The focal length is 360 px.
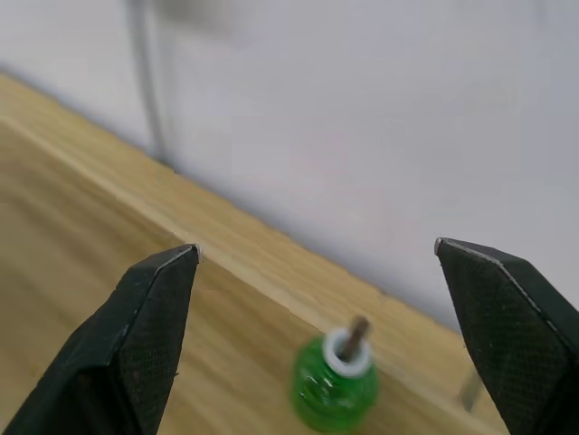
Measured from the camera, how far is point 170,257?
3.40 inches

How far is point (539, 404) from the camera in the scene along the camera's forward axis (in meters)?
0.062

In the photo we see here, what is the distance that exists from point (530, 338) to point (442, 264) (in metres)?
0.038

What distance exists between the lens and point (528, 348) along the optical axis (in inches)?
2.56

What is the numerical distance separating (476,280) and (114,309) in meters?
0.078

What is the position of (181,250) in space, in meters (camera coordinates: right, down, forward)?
(-0.029, 0.009, 0.095)

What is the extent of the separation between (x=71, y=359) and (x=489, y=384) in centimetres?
8.3

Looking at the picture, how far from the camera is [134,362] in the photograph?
0.062 metres

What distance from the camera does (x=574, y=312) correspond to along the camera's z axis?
64 mm

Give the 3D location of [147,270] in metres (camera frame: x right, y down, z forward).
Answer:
(-0.031, 0.012, 0.077)

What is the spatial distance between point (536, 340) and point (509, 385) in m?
0.013

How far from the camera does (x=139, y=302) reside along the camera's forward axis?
6.7 centimetres

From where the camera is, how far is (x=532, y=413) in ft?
0.207

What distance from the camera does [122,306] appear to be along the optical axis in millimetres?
67

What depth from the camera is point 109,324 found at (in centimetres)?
6.4

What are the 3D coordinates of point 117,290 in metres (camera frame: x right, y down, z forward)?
(-0.036, 0.015, 0.073)

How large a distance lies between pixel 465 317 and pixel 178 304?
7.1 centimetres
